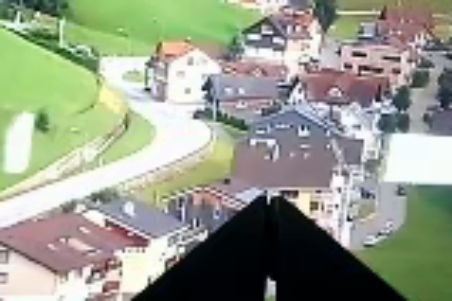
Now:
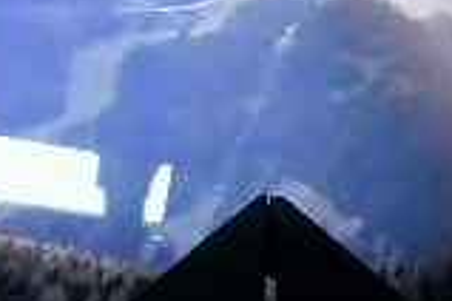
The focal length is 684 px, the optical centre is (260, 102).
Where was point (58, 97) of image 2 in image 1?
out of view
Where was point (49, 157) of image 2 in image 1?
out of view
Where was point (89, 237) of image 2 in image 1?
out of view
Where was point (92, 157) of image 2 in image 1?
out of view
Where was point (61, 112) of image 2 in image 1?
out of view
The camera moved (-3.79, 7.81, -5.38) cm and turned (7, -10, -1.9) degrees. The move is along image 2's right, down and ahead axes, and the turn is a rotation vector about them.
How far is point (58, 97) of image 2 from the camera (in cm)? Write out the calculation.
Match in image 1: out of view, so can't triangulate
Depth by eye ≈ 46.1 cm
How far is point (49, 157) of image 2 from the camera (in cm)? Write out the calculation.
Match in image 1: out of view, so can't triangulate
Depth by eye ≈ 45.6 cm
